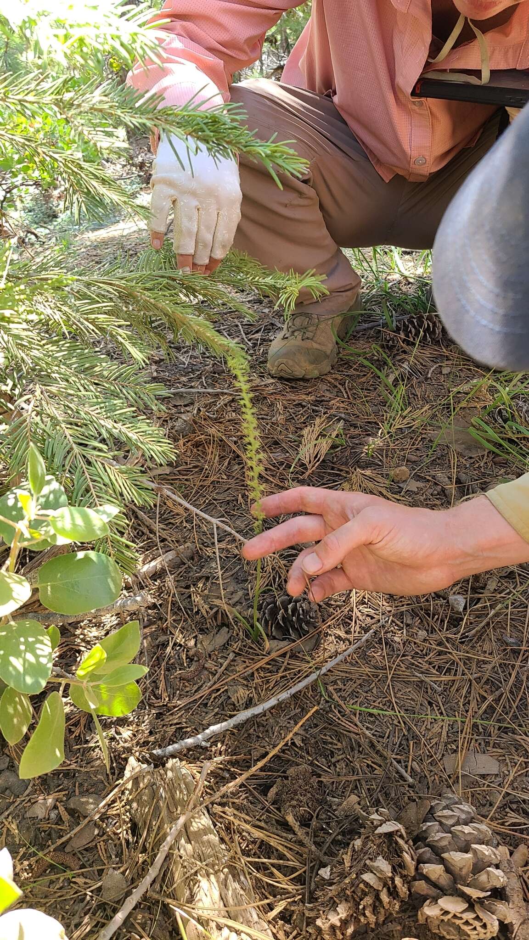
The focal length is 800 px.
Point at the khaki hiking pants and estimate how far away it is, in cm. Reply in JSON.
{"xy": [333, 192], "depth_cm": 120.0}
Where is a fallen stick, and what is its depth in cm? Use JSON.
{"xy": [260, 707], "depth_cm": 77.8}
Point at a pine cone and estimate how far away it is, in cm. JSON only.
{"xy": [290, 619], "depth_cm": 84.6}
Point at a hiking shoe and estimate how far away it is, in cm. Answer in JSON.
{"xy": [308, 344], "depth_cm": 112.8}
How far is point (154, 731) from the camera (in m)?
0.77
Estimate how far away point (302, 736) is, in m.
0.78
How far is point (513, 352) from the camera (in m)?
0.53
